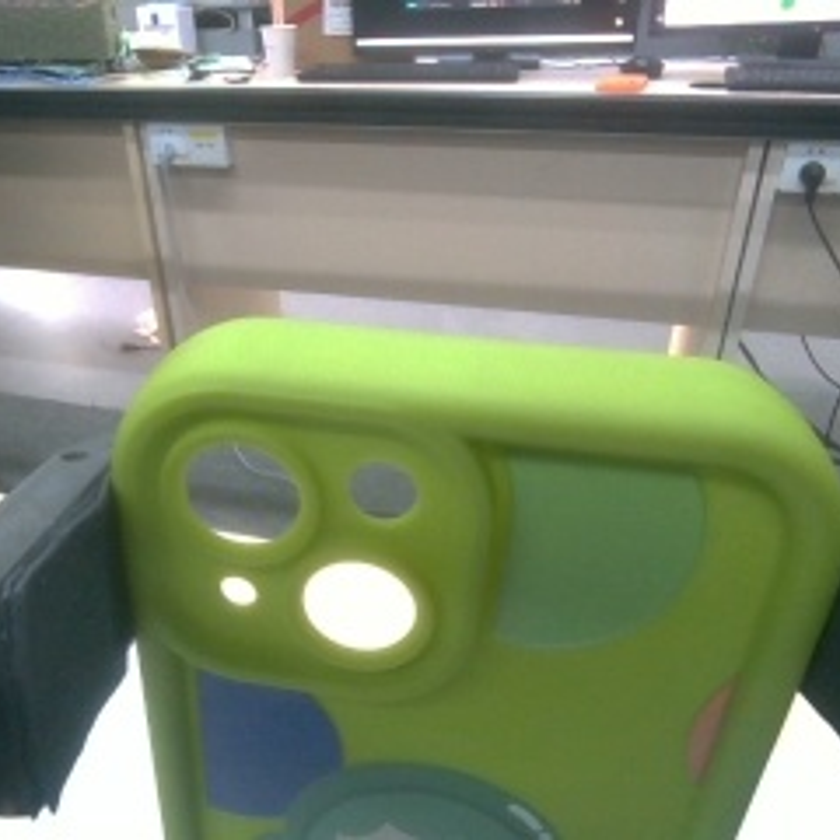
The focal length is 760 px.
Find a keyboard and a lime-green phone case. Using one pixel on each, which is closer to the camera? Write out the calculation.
Keyboard: pixel (799, 78), depth ~ 129.4 cm
Lime-green phone case: pixel (488, 547), depth ~ 7.9 cm
Comparison: 7.9 < 129.4
Closer: lime-green phone case
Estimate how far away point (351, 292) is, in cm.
162.2
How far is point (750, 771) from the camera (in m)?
0.09
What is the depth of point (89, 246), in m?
1.70
